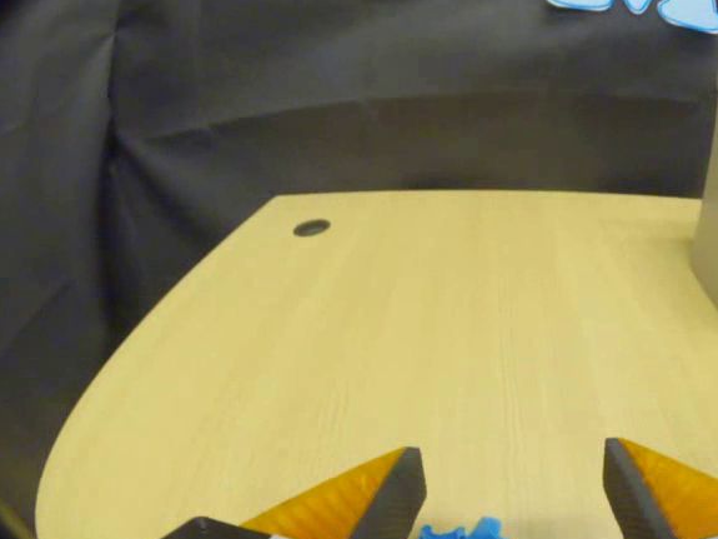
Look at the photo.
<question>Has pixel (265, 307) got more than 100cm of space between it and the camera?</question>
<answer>no</answer>
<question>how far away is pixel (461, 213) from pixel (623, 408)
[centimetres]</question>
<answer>40.5cm</answer>
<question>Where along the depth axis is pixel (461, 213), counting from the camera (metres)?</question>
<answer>0.564m</answer>
